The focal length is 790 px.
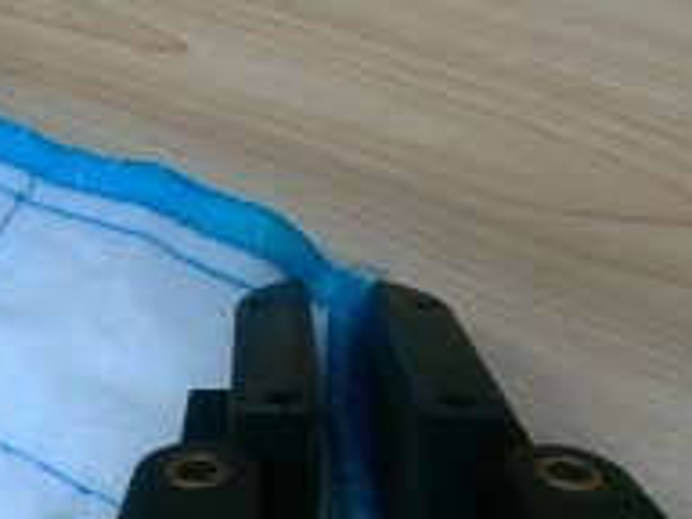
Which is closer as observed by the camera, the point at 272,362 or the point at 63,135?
the point at 272,362

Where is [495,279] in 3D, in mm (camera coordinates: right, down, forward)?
(23, 3, 127)

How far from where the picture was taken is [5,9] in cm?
15.8

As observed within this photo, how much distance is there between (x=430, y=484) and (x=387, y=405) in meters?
0.012

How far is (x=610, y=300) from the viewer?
0.125 m

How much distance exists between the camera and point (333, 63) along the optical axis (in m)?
0.150

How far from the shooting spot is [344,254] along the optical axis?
0.127 meters

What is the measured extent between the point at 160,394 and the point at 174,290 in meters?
0.014

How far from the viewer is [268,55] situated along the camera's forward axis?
0.151 meters

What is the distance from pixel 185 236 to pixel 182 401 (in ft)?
0.082

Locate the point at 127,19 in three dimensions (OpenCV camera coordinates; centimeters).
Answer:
(-4.4, -4.8, 15.6)

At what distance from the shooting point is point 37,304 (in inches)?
3.74

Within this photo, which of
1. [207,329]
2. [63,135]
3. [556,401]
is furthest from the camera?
[63,135]

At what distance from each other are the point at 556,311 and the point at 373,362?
0.042m

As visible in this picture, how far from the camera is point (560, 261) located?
128 millimetres

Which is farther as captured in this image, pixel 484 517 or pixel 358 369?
pixel 358 369

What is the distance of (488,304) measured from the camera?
12.4 cm

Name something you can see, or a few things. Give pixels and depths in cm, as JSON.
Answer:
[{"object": "blue hem", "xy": [113, 182], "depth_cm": 11.2}]
